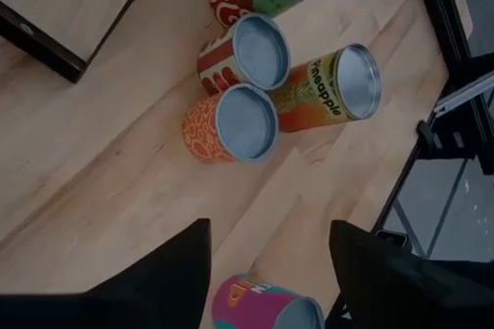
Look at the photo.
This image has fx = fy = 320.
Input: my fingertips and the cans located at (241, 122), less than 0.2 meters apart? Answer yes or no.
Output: Yes.
